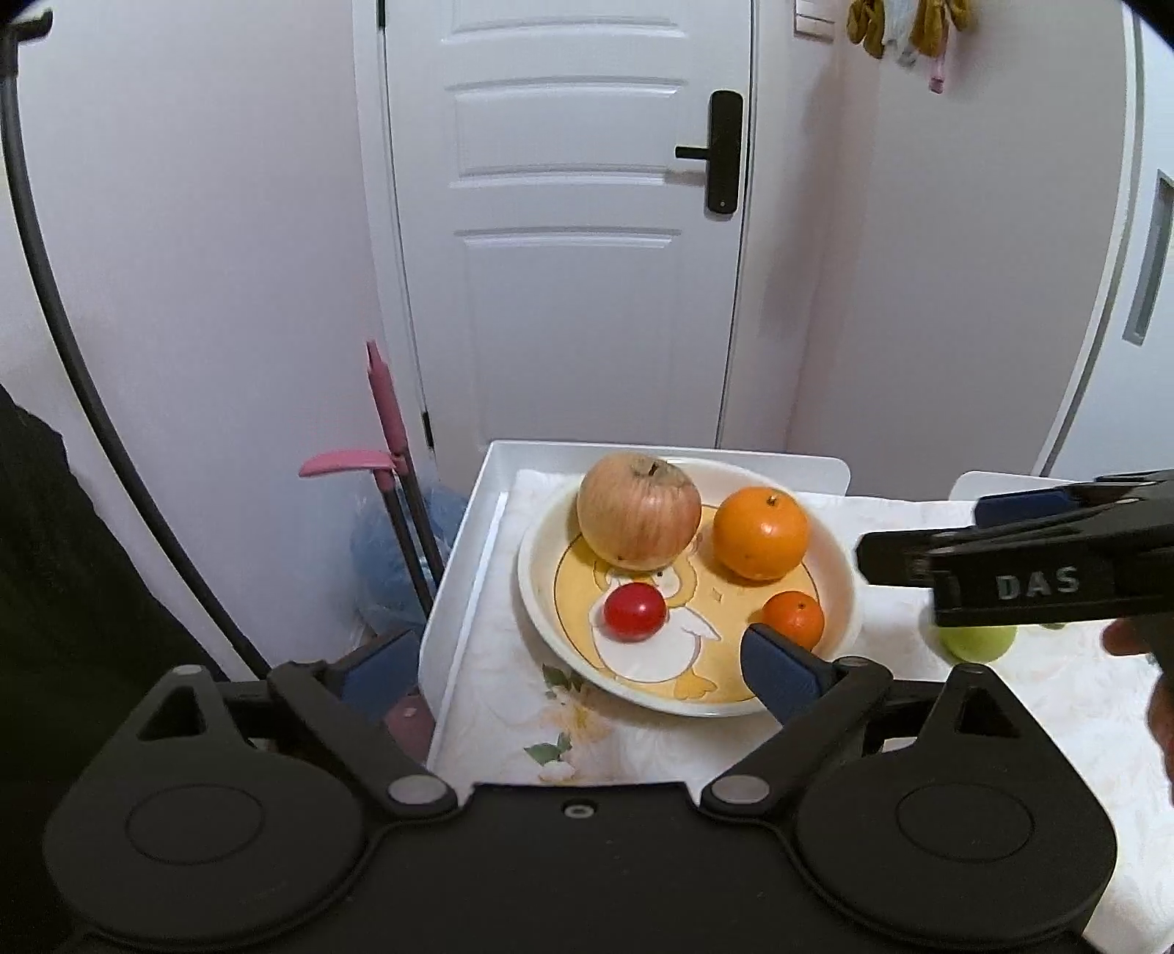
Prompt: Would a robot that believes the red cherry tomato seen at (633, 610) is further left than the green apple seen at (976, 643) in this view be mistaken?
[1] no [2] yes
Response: 1

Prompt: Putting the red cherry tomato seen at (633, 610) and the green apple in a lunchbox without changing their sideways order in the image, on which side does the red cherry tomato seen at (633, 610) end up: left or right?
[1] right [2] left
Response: 2

